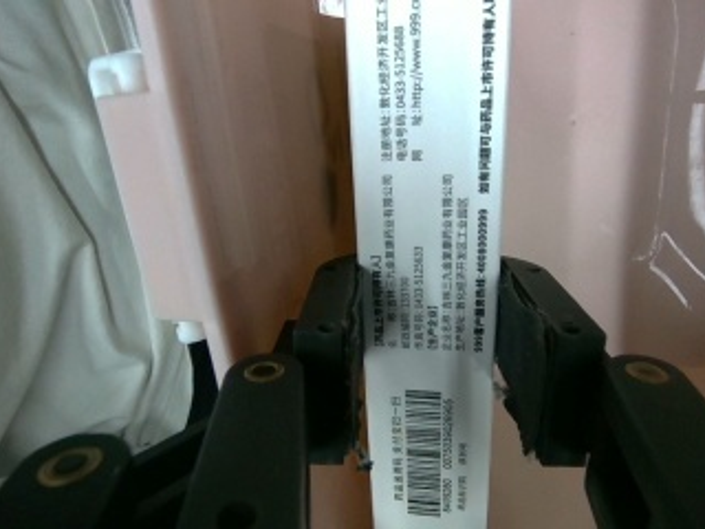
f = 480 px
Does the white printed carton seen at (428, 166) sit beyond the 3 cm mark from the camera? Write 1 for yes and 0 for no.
1
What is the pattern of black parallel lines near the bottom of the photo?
A barcode
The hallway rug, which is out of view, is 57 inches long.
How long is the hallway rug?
The hallway rug is 57 inches long.
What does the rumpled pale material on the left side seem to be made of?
Fabric
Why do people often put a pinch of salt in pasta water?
They add salt so the pasta takes on more flavor as it cooks.
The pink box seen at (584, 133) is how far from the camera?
16.5 cm
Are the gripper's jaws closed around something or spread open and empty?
Closed around something
